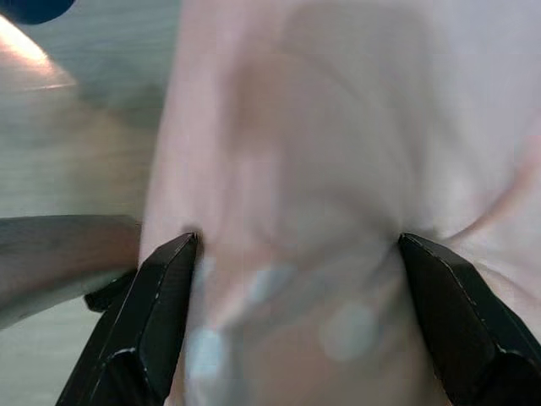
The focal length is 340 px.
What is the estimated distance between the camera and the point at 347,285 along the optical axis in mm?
91

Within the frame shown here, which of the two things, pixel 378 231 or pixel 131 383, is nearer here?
pixel 131 383

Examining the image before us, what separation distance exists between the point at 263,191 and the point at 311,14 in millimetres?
55

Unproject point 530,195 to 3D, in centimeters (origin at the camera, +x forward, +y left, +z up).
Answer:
(10.1, -7.7, 0.1)

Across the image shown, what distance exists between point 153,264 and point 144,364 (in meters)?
0.022

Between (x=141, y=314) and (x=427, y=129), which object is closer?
(x=141, y=314)

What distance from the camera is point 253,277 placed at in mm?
91

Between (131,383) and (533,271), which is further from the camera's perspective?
(533,271)

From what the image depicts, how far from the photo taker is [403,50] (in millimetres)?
99

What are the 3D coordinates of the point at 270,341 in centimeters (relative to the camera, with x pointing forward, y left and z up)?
(8.6, 0.0, -3.6)

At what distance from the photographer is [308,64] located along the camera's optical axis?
99mm

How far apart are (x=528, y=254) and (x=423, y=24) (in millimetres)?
73

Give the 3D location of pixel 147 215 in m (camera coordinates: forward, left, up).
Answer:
(0.121, 0.044, -0.006)

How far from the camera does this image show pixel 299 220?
0.094m

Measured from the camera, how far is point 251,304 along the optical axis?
0.088 metres

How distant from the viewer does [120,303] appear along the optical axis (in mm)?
72

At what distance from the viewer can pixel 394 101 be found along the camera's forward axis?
0.325ft

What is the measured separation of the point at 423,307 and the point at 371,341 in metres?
0.016

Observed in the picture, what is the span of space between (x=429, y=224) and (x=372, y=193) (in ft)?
0.070

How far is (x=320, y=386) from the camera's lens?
82 millimetres

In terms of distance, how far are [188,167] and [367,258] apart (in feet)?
0.206
